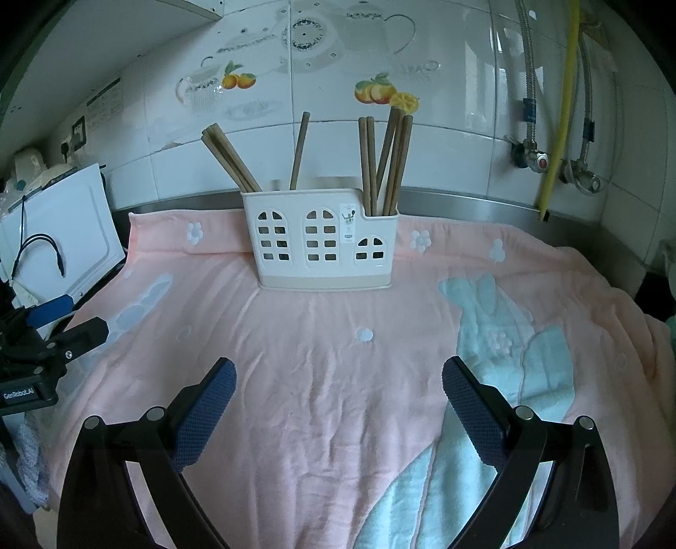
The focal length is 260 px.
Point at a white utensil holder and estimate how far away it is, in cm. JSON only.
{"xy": [313, 241], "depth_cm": 31.9}
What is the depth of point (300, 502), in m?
0.145
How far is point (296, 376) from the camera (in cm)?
24.8
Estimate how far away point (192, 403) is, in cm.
7.0
